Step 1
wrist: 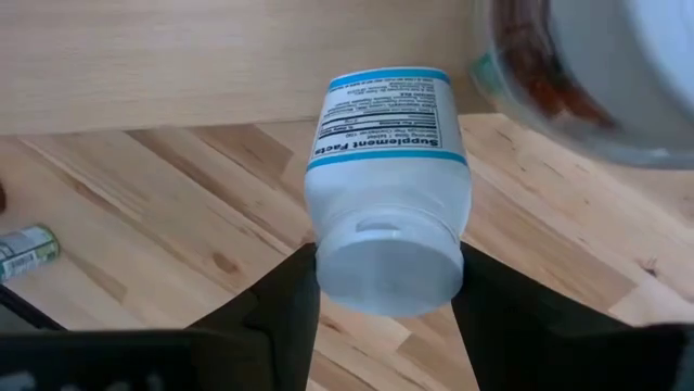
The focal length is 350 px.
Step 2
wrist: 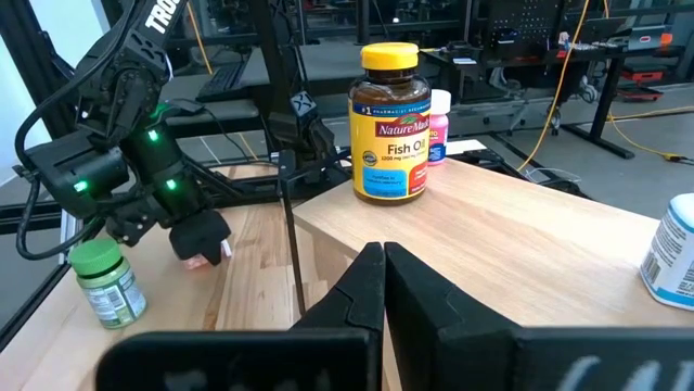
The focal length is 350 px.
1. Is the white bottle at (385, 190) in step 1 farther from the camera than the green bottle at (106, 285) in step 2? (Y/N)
N
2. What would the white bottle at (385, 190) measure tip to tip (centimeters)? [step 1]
7.2 centimeters
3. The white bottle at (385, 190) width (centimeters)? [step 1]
4.4 centimeters
